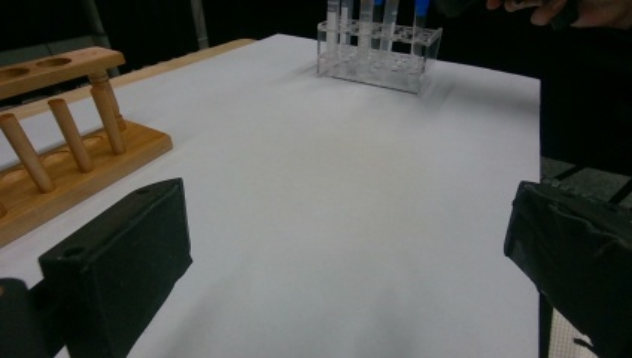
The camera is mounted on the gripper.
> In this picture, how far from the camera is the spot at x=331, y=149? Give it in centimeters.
31.8 centimeters.
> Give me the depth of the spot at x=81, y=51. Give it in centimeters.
Close to 26.8 centimeters.
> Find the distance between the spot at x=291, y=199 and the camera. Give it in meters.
0.256 meters or so.
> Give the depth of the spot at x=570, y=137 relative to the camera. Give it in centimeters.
102.7 centimeters from the camera.
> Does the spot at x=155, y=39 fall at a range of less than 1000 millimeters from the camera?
no
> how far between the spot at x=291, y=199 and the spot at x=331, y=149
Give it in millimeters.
About 84 millimeters apart.
